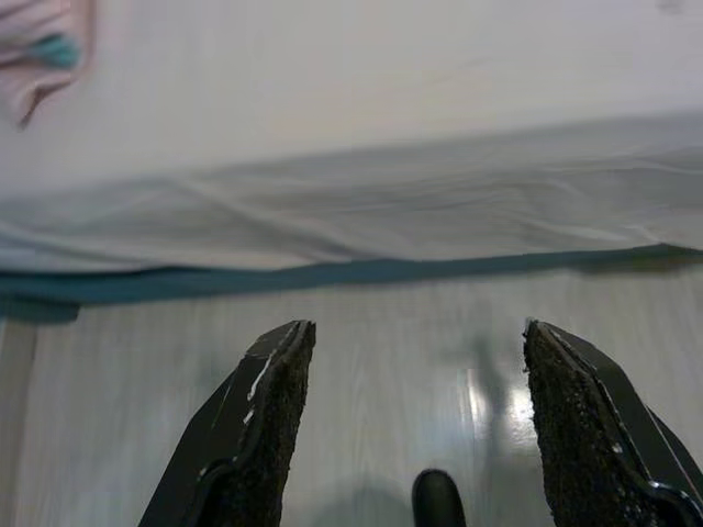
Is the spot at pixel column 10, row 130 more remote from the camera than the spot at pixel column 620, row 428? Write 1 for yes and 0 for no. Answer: 1
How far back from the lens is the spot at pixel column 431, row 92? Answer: 333 millimeters
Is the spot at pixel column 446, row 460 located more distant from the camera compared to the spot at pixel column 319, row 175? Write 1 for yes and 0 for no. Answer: 1
